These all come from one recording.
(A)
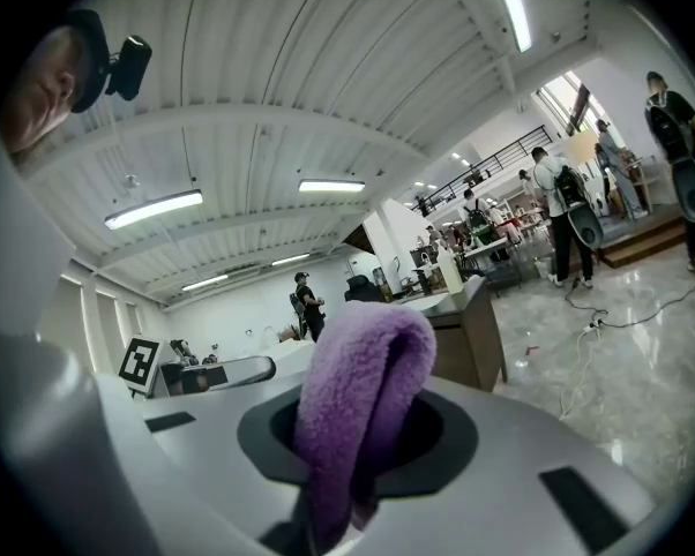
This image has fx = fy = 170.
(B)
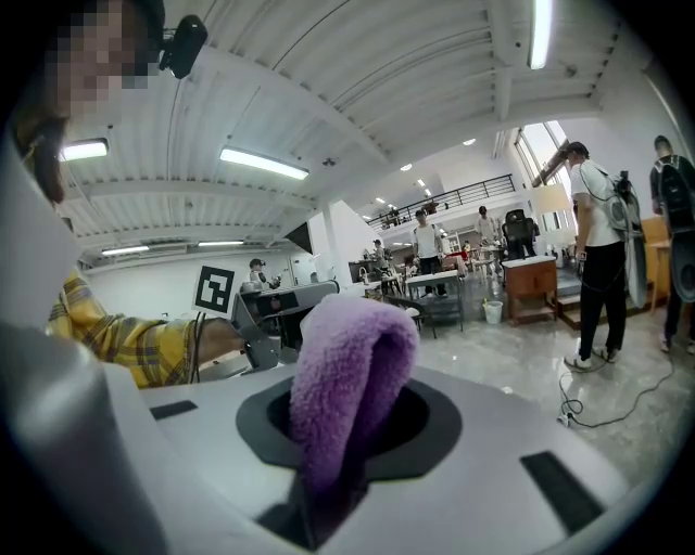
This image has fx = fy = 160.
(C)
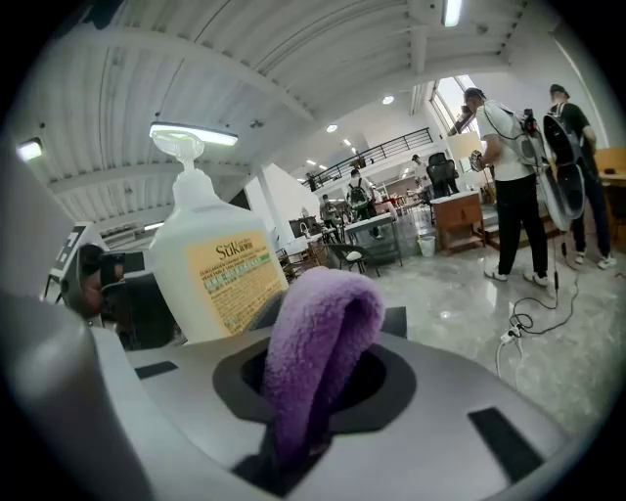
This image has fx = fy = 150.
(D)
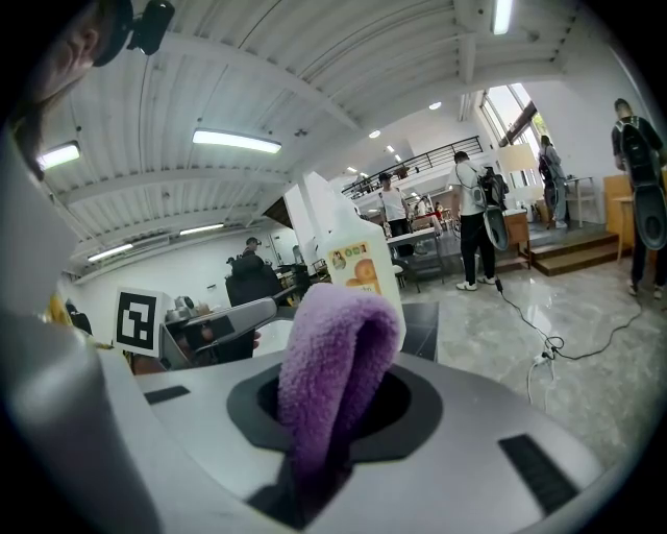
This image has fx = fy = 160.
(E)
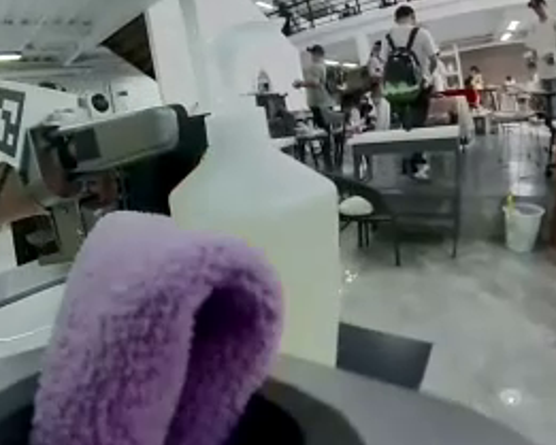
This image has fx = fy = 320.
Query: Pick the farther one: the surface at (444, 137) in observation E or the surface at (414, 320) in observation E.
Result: surface at (444, 137) in observation E
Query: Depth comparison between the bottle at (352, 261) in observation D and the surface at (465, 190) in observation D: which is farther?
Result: surface at (465, 190) in observation D
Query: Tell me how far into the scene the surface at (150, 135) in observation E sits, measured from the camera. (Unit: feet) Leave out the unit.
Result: 0.5
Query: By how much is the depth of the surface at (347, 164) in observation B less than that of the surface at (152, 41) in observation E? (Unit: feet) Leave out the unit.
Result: 2.9
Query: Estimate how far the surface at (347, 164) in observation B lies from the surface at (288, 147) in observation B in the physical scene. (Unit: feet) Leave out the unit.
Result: 3.6
